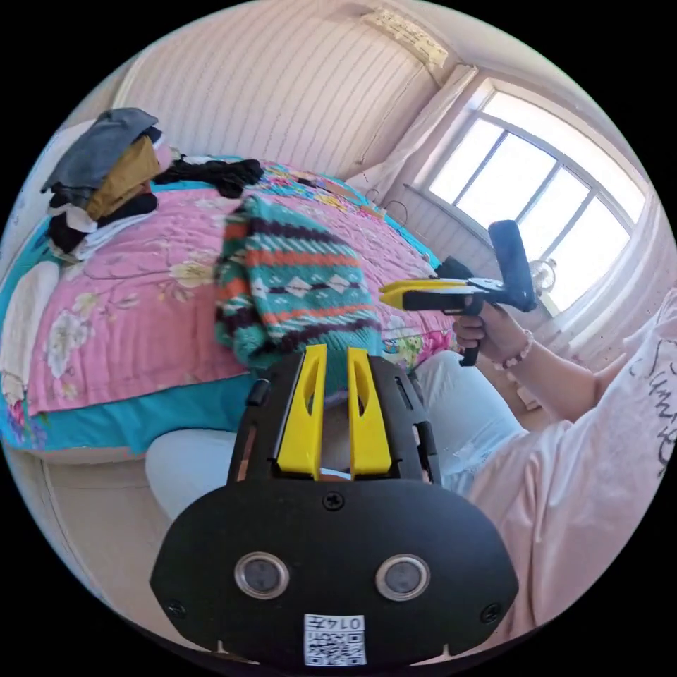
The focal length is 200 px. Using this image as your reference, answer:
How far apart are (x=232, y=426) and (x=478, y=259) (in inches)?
76.51

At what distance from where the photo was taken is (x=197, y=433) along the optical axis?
0.21 metres

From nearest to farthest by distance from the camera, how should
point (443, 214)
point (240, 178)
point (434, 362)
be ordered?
1. point (434, 362)
2. point (240, 178)
3. point (443, 214)

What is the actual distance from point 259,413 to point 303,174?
185.0 cm

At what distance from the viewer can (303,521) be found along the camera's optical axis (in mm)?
40

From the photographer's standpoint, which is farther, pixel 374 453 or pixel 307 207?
pixel 307 207

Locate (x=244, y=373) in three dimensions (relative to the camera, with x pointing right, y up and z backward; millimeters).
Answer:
(-144, -42, -277)

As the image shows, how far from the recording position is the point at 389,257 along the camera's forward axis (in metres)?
0.76

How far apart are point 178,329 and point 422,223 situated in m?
2.16

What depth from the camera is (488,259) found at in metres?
1.30

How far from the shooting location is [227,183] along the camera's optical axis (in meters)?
0.56

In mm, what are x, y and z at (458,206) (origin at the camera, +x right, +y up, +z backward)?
(1181, 1394, -1491)

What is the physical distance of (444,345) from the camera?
636 mm

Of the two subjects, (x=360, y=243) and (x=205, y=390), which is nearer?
(x=205, y=390)

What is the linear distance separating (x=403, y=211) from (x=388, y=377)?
7.604 ft

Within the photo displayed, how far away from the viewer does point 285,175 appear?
3.354 ft

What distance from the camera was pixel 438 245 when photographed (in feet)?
5.32
